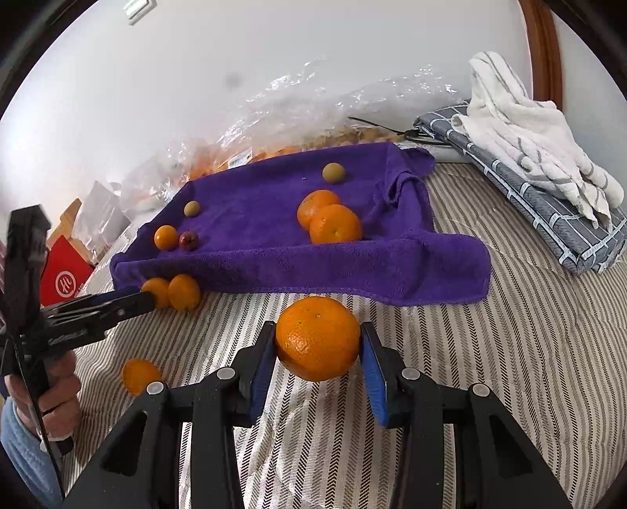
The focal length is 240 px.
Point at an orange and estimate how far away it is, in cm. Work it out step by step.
Pixel: (316, 331)
Opposite edges: (275, 339), (359, 339)
Size in the image = 359 − 275 = 84 px
Physical size ≈ 3.8 cm
Distance = focal length × physical size ÷ size in the image = 240 × 3.8 ÷ 84 = 10.9 cm
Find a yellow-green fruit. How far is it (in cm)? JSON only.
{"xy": [334, 172], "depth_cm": 27.3}
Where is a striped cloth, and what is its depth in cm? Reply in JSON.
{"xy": [519, 343], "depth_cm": 10.6}
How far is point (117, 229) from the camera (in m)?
0.502
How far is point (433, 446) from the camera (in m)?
0.044
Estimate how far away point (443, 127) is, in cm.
24.5
